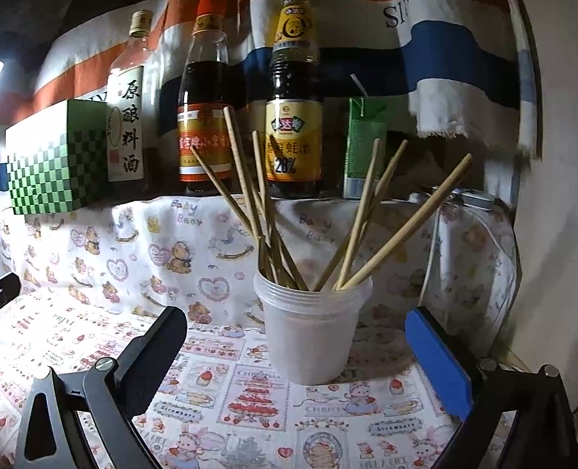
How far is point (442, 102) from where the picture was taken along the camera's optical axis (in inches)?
7.07

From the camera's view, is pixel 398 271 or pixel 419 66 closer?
pixel 419 66

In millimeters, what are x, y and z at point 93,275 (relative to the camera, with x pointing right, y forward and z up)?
(-261, 273, -55)

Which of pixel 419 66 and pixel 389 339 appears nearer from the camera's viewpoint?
pixel 419 66

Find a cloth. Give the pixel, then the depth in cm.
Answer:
(254, 422), 16.4 cm

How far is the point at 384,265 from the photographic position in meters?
0.26

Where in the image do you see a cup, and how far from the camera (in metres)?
(312,336), 0.185 metres

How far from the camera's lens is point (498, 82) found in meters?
0.18

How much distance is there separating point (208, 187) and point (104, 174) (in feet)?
0.51

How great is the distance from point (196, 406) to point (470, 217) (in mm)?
328

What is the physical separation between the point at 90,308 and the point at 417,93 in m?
0.48

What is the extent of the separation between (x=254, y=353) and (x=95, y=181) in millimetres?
278

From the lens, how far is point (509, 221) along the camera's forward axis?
0.24 m

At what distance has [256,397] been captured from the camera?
19.0cm

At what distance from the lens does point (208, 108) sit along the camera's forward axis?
24.4cm

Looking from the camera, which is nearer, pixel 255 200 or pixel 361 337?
pixel 255 200

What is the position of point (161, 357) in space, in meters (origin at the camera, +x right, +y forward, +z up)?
(-0.046, 0.077, -0.044)

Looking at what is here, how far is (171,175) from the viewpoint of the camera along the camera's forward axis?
0.961 feet

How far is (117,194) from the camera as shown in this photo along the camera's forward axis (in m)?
0.27
